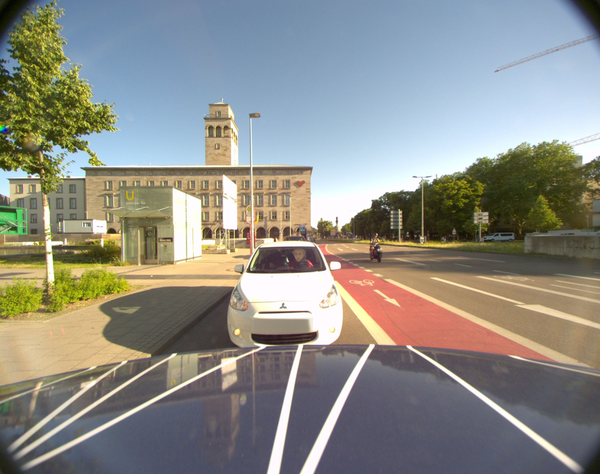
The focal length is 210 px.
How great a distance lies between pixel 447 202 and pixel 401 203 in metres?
26.3

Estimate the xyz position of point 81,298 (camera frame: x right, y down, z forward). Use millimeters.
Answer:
(-5033, 1344, 4820)

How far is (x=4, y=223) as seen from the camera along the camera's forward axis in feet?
148

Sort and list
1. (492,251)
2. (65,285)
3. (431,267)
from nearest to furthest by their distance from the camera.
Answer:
(65,285) < (431,267) < (492,251)

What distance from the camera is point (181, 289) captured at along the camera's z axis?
6.58 m

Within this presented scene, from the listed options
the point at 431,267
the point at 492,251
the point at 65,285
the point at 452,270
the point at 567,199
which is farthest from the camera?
the point at 567,199

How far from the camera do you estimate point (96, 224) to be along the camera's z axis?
44774mm

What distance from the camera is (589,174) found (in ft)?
161

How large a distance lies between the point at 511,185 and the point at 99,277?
7383 centimetres

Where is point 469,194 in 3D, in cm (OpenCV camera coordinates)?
(4101, -1090, 5140)

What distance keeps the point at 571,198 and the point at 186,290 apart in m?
79.2

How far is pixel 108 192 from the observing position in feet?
181

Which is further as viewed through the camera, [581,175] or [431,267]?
[581,175]

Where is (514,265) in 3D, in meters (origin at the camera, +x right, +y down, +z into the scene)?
(10.02, 1.23, 9.88)

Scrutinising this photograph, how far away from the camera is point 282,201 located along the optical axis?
55945 millimetres

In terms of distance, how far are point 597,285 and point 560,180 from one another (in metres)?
73.7

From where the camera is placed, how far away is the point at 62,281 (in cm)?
570

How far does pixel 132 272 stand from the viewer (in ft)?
31.1

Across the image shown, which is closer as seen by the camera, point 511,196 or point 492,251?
point 492,251

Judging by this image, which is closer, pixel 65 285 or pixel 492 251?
pixel 65 285

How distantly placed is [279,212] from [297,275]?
52.5 m

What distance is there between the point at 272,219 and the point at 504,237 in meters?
51.9

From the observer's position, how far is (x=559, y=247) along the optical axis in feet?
35.7
